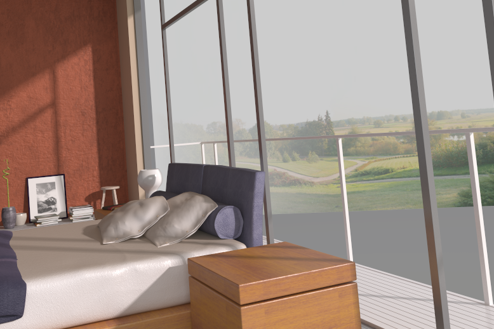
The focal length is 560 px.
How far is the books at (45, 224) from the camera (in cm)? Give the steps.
Edge pixels: (35, 225), (58, 222)
Actual span ~ 27.7 cm
Span in the image = sqrt((58 - 35)**2 + (225 - 222)**2) = 23 px
Depth = focal length * actual span / span in the image = 560 * 27.7 / 23 = 674.4 cm
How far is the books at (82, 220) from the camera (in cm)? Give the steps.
Edge pixels: (71, 220), (94, 218)
Actual span ~ 28.5 cm
Span in the image = sqrt((94 - 71)**2 + (220 - 218)**2) = 23 px
Depth = focal length * actual span / span in the image = 560 * 28.5 / 23 = 693.9 cm
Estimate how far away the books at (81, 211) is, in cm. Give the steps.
Edge pixels: (69, 212), (93, 210)
Actual span ~ 29.2 cm
Span in the image = sqrt((93 - 69)**2 + (212 - 210)**2) = 24 px
Depth = focal length * actual span / span in the image = 560 * 29.2 / 24 = 681.3 cm
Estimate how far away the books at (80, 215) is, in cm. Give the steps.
Edge pixels: (70, 216), (94, 214)
Actual span ~ 28.1 cm
Span in the image = sqrt((94 - 70)**2 + (216 - 214)**2) = 24 px
Depth = focal length * actual span / span in the image = 560 * 28.1 / 24 = 655.7 cm
